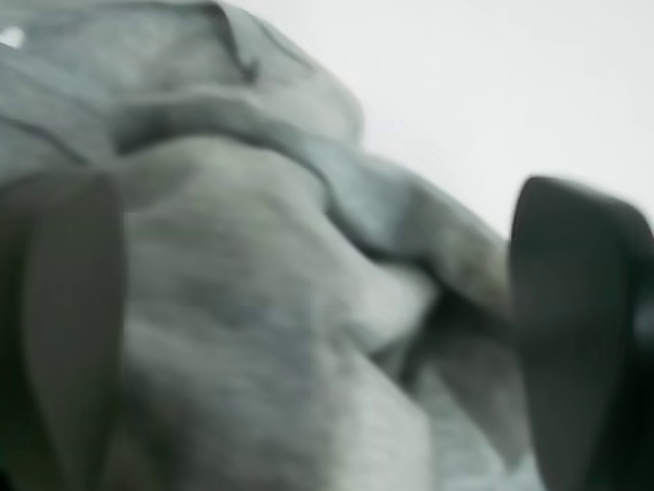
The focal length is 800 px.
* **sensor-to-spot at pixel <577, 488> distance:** 3.6 inches
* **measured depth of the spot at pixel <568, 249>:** 3.8 inches
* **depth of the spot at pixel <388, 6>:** 14.4 inches
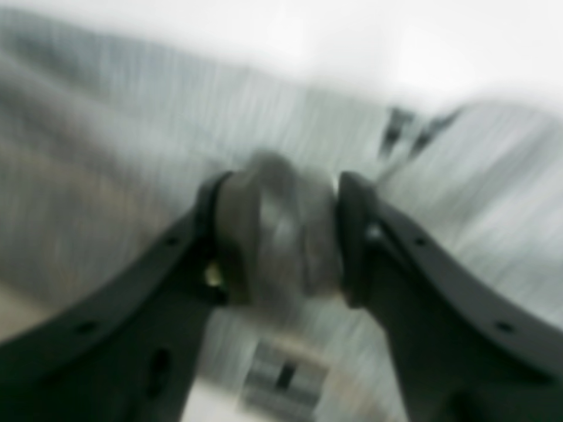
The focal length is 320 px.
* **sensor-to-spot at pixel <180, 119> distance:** 5.0 inches
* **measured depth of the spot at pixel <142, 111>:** 5.0 inches
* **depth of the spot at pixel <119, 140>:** 5.1 inches
